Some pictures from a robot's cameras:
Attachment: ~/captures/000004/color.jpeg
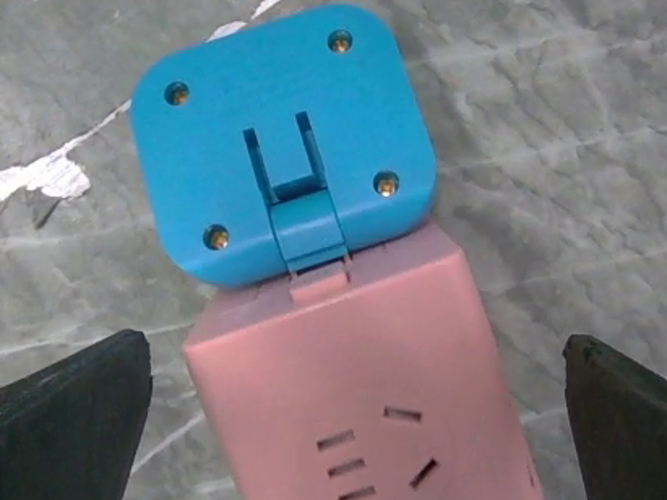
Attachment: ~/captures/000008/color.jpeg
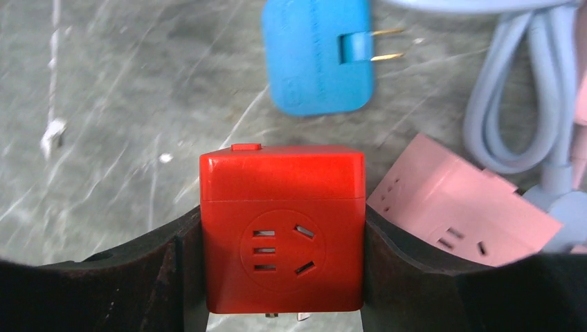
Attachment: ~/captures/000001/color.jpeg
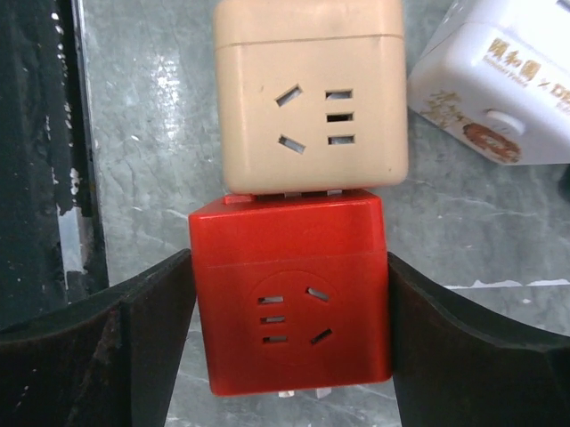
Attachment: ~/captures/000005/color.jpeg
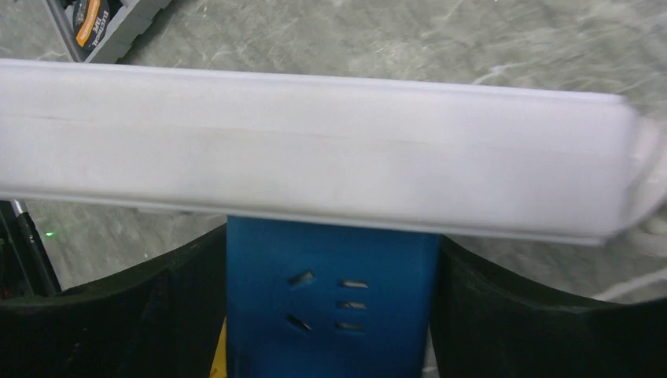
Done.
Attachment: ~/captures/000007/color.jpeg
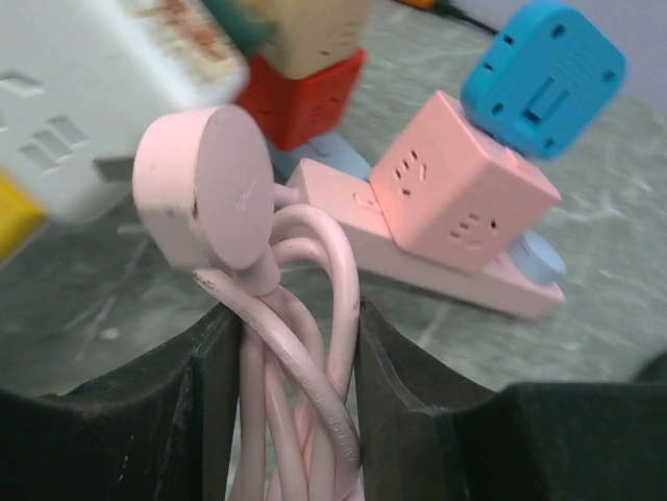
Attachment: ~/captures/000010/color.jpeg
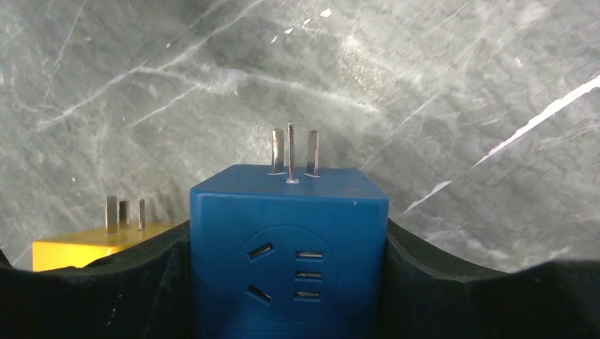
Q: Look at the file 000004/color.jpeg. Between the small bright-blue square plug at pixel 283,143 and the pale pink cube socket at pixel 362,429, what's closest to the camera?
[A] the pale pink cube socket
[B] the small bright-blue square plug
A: [A]
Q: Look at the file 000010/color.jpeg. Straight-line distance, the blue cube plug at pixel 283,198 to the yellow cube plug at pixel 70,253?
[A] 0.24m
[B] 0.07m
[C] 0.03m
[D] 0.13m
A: [D]
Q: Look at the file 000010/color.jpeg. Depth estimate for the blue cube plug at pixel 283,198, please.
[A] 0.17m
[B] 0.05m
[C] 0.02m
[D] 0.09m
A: [D]
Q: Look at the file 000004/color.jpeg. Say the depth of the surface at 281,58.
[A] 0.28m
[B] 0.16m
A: [B]
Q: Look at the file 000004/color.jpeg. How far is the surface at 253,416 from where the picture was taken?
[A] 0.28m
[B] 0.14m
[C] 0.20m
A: [B]
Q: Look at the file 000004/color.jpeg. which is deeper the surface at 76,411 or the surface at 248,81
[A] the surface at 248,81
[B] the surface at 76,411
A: [A]
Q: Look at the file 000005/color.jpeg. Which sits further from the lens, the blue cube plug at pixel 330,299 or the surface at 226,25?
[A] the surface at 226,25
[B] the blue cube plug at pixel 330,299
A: [A]
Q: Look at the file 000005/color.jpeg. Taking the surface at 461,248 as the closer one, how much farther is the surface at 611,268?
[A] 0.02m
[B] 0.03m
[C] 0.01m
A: [B]
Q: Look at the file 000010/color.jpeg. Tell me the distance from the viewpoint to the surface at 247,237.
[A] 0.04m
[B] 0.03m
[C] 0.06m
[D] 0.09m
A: [D]
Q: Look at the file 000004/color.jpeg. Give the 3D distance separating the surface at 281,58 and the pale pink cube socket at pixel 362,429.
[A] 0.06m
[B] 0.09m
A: [B]
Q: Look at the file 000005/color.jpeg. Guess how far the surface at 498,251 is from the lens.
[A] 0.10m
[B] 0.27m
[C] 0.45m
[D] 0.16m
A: [D]
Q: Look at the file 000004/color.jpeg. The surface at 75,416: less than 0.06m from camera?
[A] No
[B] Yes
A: [A]
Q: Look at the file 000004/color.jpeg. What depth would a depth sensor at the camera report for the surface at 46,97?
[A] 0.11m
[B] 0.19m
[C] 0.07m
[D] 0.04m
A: [B]
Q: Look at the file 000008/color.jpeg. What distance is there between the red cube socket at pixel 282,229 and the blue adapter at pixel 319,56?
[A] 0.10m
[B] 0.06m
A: [A]
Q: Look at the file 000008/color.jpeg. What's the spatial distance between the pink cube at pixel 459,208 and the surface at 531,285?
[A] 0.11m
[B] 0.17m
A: [A]
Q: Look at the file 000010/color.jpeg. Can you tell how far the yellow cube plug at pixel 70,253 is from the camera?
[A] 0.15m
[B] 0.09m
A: [A]
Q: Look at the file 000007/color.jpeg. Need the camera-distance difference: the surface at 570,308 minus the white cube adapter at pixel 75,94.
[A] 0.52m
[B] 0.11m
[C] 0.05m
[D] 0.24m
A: [D]
